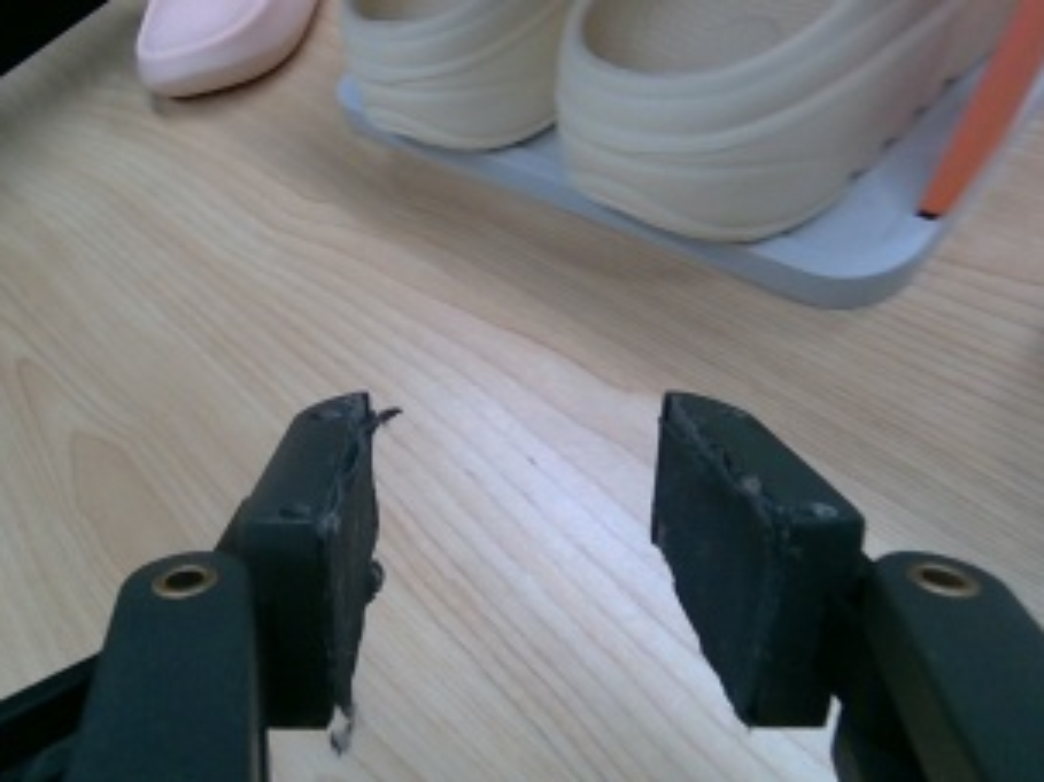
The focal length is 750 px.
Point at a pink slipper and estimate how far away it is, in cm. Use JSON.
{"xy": [211, 43], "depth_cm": 35.7}
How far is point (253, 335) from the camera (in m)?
0.270
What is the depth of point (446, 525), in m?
0.206
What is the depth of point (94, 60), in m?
0.441
